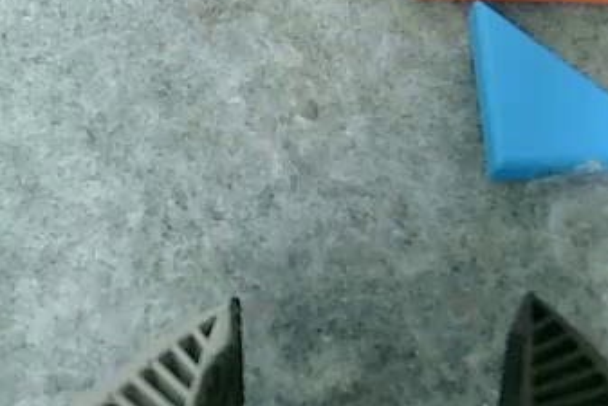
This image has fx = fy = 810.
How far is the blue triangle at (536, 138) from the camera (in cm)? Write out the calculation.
Actual size ≈ 2.4 cm
Opposite edges: (507, 179), (583, 74)
Apparent size = √((583 − 507)² + (179 − 74)²) = 130 px
Distance from the camera = focal length × actual size ÷ apparent size = 810 × 2.4 ÷ 130 = 15.0 cm
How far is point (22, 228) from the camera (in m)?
0.154
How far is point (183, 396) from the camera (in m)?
0.107
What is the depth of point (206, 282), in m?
0.151
